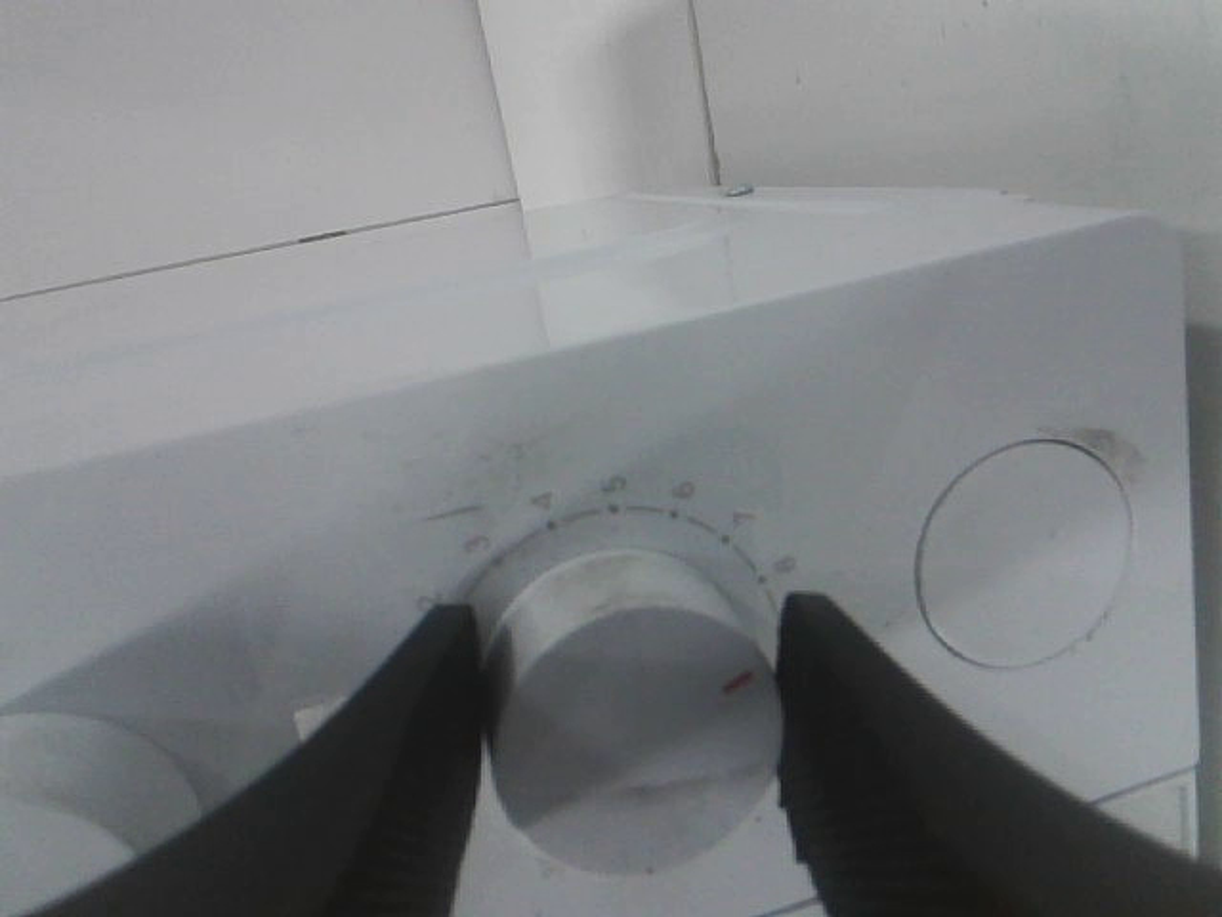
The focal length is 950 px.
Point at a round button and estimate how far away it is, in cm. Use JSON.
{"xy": [1022, 553], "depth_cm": 13.7}
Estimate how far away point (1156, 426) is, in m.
0.136
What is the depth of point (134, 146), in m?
0.674
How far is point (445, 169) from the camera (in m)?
0.749
